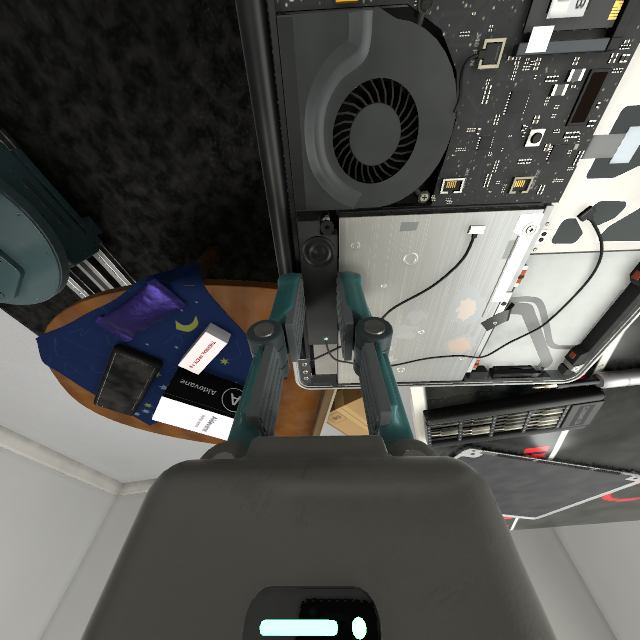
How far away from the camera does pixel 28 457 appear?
5.970 ft

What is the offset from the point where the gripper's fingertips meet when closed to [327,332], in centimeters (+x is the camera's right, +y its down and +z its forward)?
(0.5, 1.6, 2.8)

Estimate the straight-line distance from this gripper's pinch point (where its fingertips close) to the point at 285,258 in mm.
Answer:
33

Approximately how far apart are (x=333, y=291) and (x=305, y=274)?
19 mm

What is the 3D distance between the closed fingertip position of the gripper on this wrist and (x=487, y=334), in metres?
0.126

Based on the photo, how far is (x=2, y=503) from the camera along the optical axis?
166.1 centimetres

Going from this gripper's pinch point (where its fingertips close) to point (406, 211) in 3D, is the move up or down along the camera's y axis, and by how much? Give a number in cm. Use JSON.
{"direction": "up", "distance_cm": 4.7}

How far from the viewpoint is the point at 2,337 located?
4.013 feet

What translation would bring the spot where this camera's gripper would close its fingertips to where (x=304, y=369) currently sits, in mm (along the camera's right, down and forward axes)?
(-12, 47, 64)

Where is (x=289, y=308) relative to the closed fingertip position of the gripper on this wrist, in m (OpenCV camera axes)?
(-0.014, 0.002, -0.021)

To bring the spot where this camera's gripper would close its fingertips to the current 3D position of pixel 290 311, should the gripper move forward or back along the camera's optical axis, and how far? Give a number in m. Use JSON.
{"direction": "back", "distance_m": 0.022}

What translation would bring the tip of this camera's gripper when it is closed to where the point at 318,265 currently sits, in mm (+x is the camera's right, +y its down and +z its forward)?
(-1, -21, -3)

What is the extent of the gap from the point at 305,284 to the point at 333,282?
0.051ft

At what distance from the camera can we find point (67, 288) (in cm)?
104.7

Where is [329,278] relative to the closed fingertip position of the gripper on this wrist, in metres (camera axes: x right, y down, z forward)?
(0.005, -0.015, 0.003)

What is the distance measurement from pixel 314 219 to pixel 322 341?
0.079 metres

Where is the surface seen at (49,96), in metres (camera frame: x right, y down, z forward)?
(-0.718, -0.593, 0.676)

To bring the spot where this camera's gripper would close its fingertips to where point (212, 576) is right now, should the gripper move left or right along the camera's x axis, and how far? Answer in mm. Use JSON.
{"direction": "left", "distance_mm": 17}

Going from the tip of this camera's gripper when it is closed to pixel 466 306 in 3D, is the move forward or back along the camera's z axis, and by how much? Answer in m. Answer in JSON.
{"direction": "forward", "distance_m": 0.025}

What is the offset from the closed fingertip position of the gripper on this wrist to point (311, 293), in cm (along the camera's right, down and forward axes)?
(-0.5, -0.8, 0.9)
